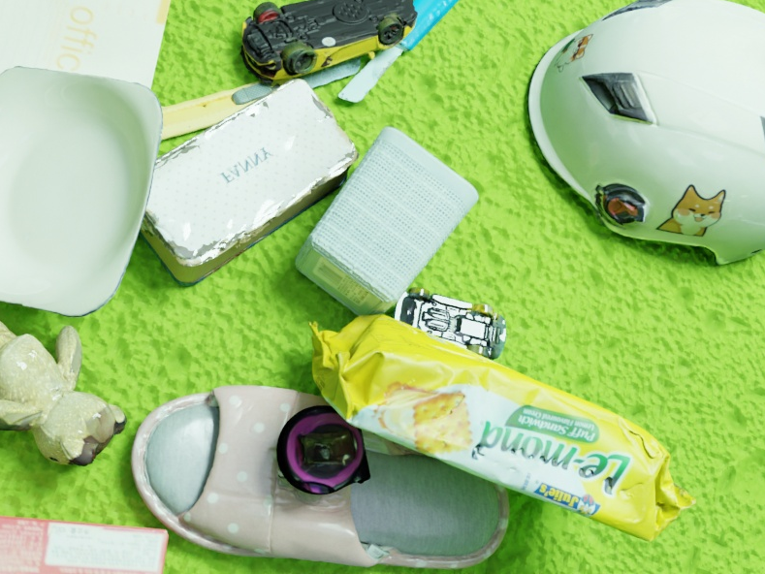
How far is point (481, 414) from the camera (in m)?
0.570
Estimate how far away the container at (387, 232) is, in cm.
67.6
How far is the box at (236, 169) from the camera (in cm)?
67.6
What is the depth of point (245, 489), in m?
0.591
